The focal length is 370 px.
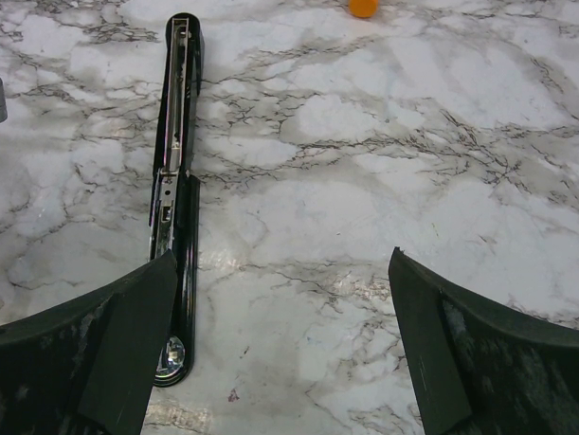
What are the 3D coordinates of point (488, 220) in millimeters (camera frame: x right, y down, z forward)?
(156, 2, 288)

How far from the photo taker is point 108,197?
294 mm

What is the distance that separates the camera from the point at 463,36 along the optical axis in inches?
13.15

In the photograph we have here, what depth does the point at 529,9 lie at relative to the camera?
13.47 inches

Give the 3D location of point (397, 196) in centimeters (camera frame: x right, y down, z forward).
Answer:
(8.6, -1.6, 29.3)

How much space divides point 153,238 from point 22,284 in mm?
110

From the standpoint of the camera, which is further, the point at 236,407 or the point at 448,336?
the point at 236,407

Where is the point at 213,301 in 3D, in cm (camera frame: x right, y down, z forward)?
(-5.5, 6.1, 27.2)

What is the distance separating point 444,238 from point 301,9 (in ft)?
0.797

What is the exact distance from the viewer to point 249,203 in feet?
0.958

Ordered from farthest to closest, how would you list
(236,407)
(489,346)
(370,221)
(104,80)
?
(104,80), (370,221), (236,407), (489,346)

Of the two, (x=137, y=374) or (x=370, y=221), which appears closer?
(x=137, y=374)

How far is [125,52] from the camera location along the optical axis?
33.0 centimetres

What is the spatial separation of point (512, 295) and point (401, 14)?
263 mm

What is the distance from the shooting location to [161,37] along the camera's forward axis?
33.4 centimetres

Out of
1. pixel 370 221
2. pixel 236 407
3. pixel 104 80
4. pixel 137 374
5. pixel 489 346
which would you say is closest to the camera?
pixel 489 346

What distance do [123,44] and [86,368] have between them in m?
0.326

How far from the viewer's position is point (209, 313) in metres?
0.270

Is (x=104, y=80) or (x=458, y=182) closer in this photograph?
(x=458, y=182)

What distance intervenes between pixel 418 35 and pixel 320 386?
0.308 metres

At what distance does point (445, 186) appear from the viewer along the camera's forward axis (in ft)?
0.969

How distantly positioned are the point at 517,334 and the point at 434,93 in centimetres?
29.1

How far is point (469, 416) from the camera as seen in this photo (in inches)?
3.20
